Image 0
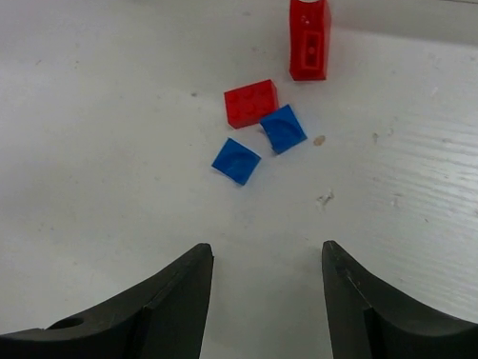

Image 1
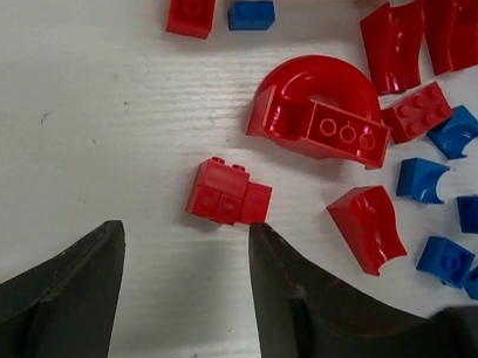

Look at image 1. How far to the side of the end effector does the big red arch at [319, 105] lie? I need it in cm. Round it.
4 centimeters right
